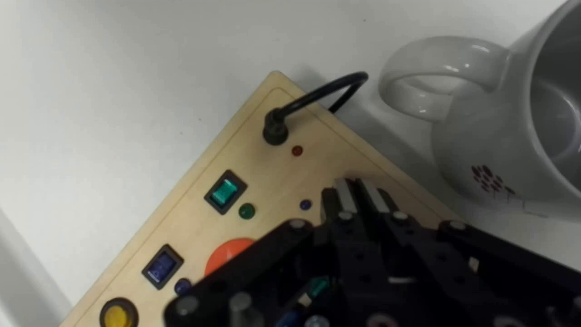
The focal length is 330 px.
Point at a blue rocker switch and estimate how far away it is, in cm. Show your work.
Position in the image: (162, 267)
Opposite edges: (150, 282), (175, 252)
Size in pixels = √((175 − 150)² + (282 − 252)²) = 39 px
Real size ≈ 2.1 cm
Distance = focal length × real size / size in pixels = 330 × 2.1 / 39 = 17.8 cm
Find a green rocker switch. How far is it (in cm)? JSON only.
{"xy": [225, 192], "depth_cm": 17.5}
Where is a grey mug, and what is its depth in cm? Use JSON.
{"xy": [490, 136], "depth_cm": 12.1}
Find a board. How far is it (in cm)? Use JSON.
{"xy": [253, 156], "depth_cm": 17.4}
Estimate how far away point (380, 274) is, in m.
0.091
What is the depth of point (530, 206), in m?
0.128
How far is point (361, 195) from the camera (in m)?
0.165
